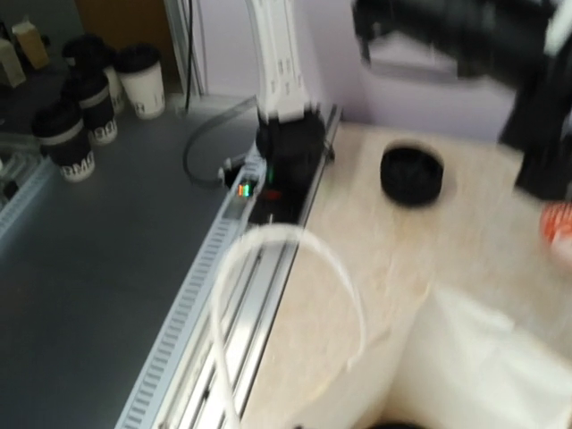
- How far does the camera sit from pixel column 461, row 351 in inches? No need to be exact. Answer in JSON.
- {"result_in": 11}
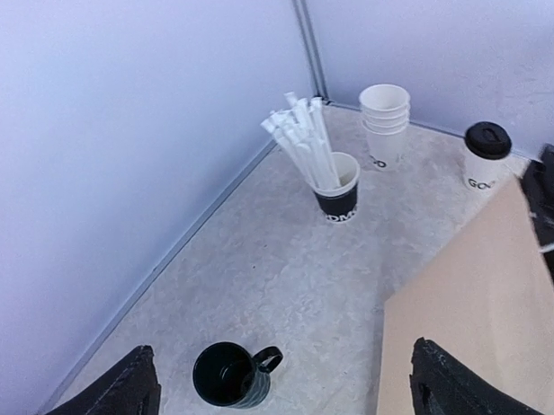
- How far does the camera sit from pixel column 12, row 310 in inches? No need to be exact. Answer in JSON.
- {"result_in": 16}
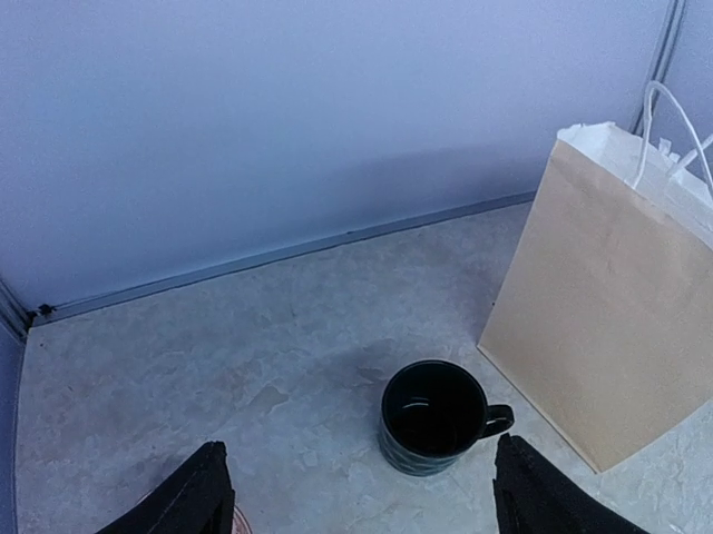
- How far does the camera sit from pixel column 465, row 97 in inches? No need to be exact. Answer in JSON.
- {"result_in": 19}
